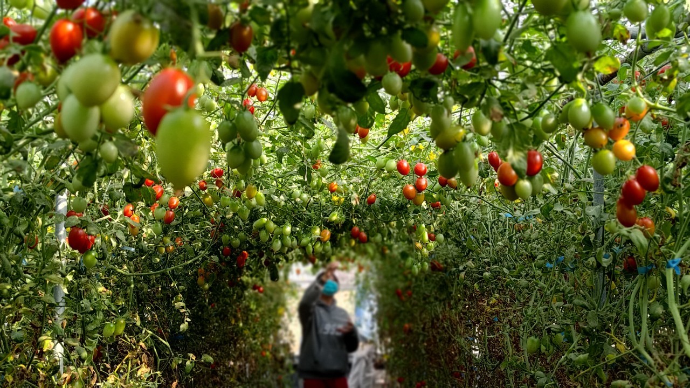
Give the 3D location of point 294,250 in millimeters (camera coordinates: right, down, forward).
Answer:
(-366, 408, 3822)

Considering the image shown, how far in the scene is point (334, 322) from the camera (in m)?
4.53

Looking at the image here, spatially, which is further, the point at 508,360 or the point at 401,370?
the point at 401,370

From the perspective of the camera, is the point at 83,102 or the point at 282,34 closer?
the point at 83,102

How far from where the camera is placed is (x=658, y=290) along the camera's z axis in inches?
50.4

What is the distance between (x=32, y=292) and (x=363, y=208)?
5.55 ft

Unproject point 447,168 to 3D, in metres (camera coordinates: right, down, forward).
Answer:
(0.16, -0.04, 0.83)

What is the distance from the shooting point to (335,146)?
0.70 metres

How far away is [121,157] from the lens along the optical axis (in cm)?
100

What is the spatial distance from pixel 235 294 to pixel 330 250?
920mm

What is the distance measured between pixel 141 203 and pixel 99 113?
1.72 m

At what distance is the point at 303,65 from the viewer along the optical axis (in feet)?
2.20

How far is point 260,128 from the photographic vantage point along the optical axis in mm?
1696

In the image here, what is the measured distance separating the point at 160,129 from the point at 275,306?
5734 mm

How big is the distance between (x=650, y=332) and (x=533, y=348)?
0.29 m

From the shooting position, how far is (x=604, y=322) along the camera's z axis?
4.56 feet

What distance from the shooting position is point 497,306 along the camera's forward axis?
2451 millimetres

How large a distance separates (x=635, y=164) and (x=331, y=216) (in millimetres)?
1360

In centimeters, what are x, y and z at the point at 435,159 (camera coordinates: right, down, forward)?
(37, -14, 216)

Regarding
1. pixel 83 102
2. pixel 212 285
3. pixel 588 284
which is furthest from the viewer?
pixel 212 285

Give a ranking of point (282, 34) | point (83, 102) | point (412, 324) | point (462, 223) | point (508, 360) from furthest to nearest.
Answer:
point (412, 324)
point (462, 223)
point (508, 360)
point (282, 34)
point (83, 102)

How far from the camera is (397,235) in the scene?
3.76 metres

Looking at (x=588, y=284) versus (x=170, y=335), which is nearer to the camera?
(x=588, y=284)
